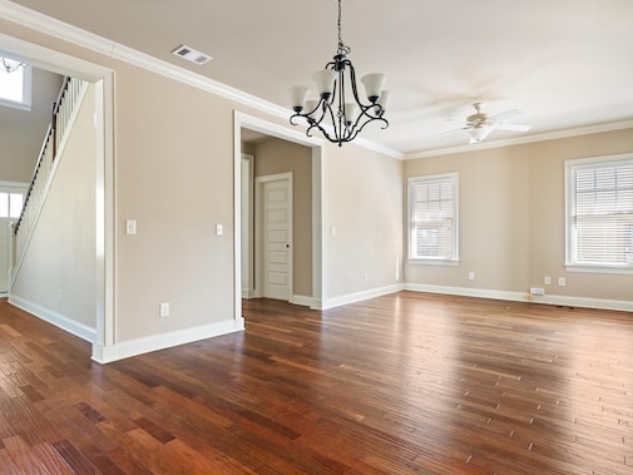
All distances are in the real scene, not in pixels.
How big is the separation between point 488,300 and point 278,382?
4.83 meters

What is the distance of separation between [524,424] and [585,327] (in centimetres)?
307

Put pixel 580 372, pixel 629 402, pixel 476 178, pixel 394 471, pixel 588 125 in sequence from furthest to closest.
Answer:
pixel 476 178 > pixel 588 125 > pixel 580 372 > pixel 629 402 > pixel 394 471

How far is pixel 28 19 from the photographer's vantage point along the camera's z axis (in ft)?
9.14

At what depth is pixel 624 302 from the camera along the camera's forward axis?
220 inches

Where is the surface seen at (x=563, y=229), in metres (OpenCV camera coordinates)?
(3.81, -0.12, 6.05)

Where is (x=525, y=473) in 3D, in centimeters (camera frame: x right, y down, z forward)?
(94, 106, 178)

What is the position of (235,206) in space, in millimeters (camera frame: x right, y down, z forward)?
(-928, -357, 4375)

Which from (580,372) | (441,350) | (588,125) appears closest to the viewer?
(580,372)

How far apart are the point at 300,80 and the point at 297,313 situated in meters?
3.02

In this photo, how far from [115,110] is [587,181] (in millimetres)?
6363

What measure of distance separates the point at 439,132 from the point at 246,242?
371 cm

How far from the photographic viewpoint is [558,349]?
12.2 feet

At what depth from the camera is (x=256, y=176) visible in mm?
6873

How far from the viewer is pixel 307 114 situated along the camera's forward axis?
3.09 meters

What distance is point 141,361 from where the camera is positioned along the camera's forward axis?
3303mm

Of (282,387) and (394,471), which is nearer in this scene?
(394,471)

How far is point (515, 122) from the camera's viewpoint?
5.71m

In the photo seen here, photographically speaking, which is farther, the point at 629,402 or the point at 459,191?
the point at 459,191

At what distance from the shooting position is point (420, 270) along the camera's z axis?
24.5ft

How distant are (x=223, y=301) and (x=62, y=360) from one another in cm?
156

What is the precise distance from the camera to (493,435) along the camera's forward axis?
83.0 inches

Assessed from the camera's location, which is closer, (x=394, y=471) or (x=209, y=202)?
(x=394, y=471)
